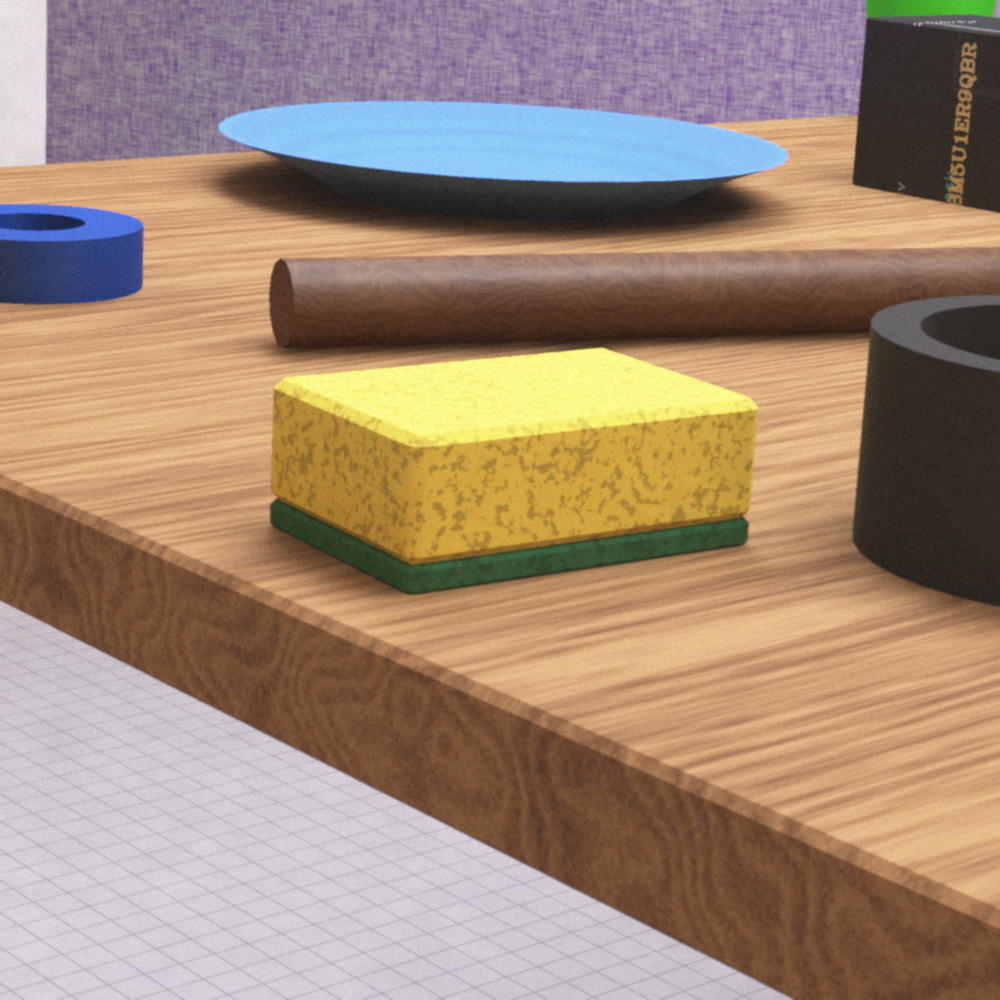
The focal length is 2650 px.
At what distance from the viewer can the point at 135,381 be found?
0.694 m

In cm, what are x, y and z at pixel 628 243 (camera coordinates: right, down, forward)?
(4.6, -9.1, 94.4)

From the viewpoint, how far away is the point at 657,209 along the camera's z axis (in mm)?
1010

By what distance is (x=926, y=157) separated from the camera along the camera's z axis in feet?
3.550

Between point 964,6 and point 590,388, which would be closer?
point 590,388

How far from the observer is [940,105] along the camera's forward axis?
107.3 centimetres

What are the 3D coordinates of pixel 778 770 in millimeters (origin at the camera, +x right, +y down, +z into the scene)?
(46, 45, 442)

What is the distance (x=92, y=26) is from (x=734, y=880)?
392.8cm

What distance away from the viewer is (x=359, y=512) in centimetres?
53.6

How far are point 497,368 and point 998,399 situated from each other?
11.2cm

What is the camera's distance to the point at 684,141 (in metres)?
1.098

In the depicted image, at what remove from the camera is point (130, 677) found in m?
2.755

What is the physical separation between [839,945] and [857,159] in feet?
2.404

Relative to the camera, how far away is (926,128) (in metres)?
1.080

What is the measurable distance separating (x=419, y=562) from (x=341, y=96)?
11.762 feet

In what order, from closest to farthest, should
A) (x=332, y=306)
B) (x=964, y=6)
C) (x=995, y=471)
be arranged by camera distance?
(x=995, y=471)
(x=332, y=306)
(x=964, y=6)

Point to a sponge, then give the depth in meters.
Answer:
[509,467], 0.530 meters

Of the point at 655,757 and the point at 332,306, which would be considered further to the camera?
the point at 332,306
